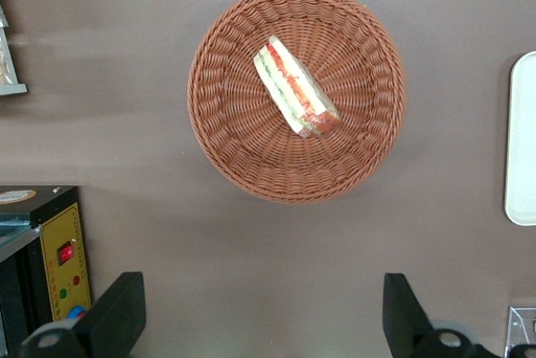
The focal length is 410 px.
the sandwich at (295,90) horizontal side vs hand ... right
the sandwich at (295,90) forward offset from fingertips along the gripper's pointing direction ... 0.345 m
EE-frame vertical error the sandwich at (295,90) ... up: 0.067 m
